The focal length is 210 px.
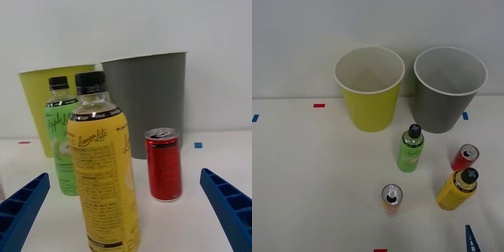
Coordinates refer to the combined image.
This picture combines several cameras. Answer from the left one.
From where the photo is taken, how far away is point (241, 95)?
0.564m

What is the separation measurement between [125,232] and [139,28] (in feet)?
1.669

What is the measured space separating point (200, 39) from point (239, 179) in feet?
1.211

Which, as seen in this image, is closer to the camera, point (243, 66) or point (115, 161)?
point (115, 161)

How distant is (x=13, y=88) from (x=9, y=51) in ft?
0.400

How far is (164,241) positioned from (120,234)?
64 mm

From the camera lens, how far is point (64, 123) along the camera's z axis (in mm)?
333

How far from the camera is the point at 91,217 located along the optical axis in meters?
0.219

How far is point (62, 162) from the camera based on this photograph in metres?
0.349

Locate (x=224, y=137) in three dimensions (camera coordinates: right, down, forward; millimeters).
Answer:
(264, 30, 553)

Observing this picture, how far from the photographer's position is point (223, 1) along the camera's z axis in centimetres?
49.7

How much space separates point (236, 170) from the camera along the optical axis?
38.7 cm

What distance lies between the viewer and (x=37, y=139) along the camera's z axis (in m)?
0.728

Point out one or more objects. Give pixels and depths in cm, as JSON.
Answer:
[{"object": "yellow bottle", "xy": [104, 169], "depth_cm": 20.0}, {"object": "red can", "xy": [164, 163], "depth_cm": 30.5}, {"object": "green bottle", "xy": [62, 134], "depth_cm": 33.6}, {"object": "gray bin", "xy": [151, 96], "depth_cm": 42.7}, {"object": "light green bin", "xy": [39, 100], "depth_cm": 49.0}]

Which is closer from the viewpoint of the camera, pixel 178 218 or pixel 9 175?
pixel 178 218

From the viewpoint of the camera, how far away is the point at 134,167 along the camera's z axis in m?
0.448

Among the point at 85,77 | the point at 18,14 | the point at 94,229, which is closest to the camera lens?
the point at 85,77

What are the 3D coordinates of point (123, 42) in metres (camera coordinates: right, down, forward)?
(-0.008, -0.238, 0.578)
